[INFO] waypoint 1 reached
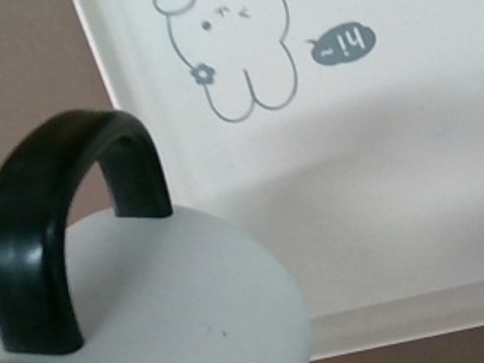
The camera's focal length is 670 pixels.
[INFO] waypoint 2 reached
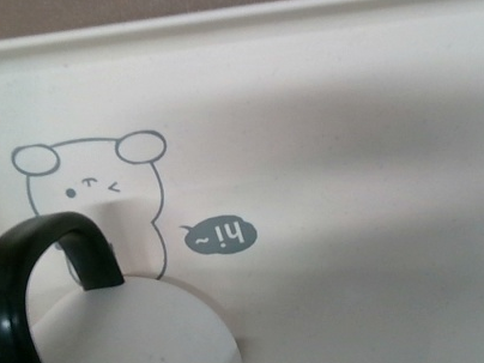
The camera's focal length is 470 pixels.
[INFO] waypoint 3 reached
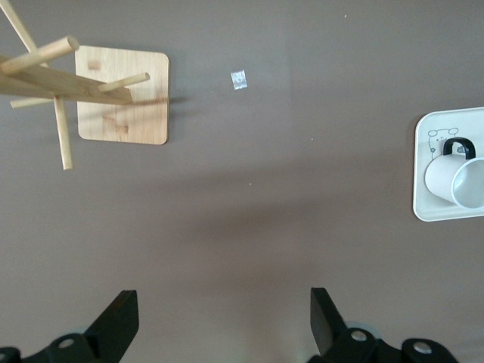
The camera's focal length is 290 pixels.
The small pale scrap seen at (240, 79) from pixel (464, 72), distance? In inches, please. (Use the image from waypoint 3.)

They're about 16.4 inches apart.

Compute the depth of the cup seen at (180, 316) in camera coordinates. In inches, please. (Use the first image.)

I'd estimate 5.4 inches.

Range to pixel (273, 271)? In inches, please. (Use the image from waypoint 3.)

That's 24.2 inches.

